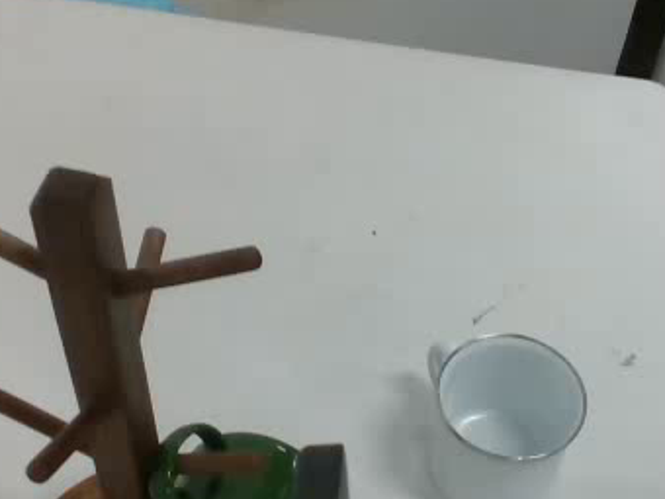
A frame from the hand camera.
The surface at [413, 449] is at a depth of 0.718 meters.
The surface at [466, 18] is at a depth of 1.436 meters.
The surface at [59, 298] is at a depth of 0.441 meters.
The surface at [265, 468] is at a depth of 0.509 meters.
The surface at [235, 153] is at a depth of 0.878 meters.
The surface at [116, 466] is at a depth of 0.526 meters.
